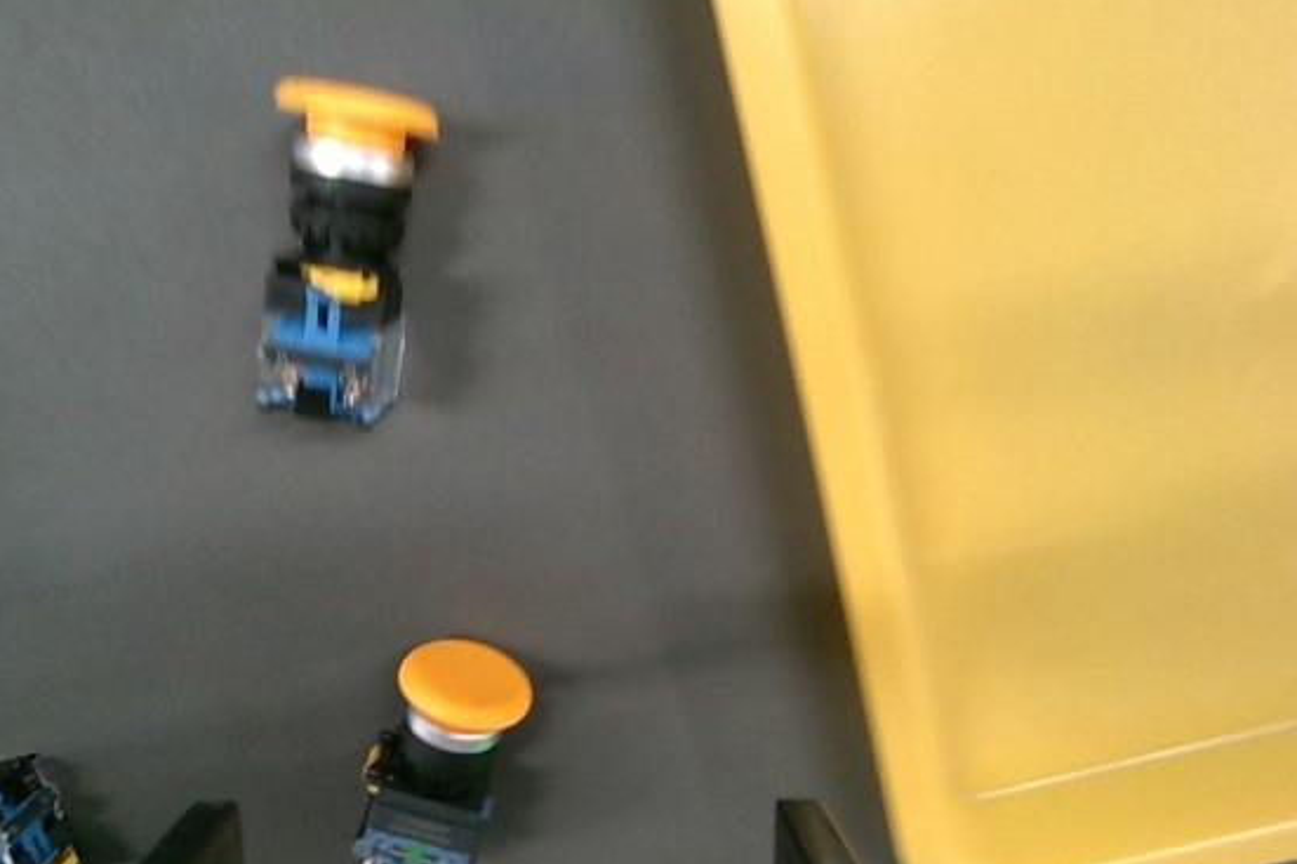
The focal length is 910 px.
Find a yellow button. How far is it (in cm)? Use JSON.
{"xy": [462, 683], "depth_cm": 26.3}
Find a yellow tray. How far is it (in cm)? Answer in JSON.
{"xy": [1022, 154], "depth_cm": 23.3}
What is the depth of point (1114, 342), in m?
0.248
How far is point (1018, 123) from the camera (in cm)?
23.1
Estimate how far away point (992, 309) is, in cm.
24.6
